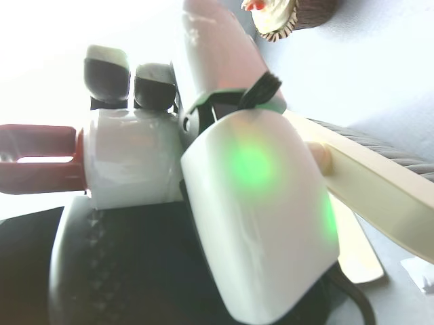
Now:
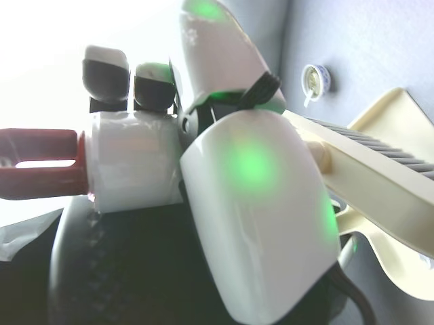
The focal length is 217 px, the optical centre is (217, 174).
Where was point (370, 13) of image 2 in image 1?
[317, 69]
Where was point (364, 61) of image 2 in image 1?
[312, 107]
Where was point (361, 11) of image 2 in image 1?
[310, 66]
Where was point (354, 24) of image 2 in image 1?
[305, 76]
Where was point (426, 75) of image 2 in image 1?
[357, 125]
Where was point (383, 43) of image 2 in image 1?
[326, 95]
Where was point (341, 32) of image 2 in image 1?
[295, 80]
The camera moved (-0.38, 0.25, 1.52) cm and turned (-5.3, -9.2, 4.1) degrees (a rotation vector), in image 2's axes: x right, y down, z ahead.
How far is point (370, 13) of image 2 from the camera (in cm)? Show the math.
In image 1: (317, 69)
Lens distortion: too large to triangulate
Estimated depth ≈ 17.6 cm
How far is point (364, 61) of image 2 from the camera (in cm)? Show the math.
In image 1: (312, 107)
Lens distortion: too large to triangulate
Estimated depth ≈ 20.0 cm
